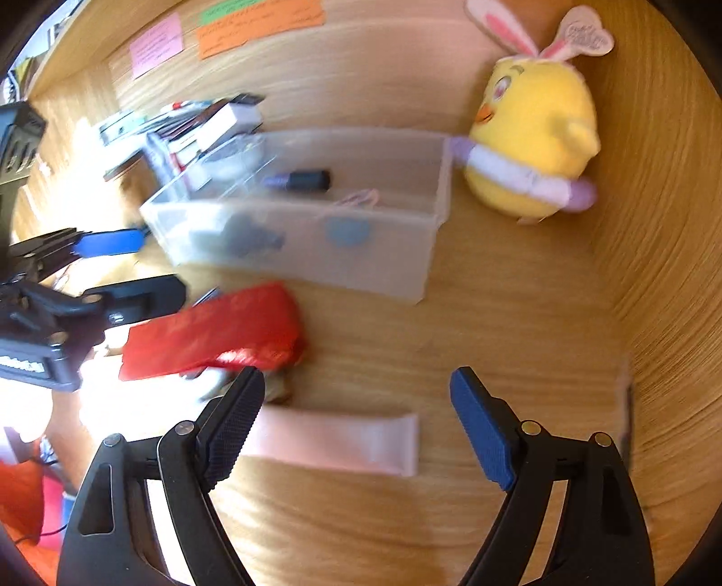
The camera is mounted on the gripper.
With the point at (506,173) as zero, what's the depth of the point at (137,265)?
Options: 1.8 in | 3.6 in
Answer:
3.6 in
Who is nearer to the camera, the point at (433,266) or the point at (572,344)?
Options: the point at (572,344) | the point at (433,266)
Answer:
the point at (572,344)
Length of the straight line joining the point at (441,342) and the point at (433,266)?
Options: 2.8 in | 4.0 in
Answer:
2.8 in
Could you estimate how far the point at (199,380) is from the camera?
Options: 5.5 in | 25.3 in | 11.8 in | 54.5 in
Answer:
5.5 in
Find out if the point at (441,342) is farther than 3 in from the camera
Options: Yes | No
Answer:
Yes
